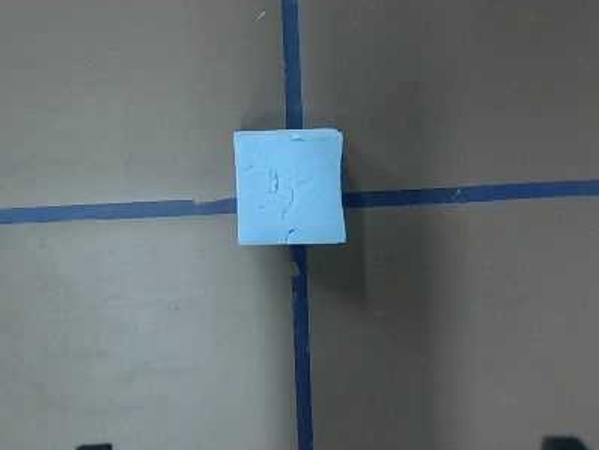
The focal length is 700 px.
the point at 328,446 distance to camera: 469 mm.
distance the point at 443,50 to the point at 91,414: 324 mm.
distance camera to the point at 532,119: 439 mm.
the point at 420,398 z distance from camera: 467 mm.
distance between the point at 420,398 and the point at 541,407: 80 mm.
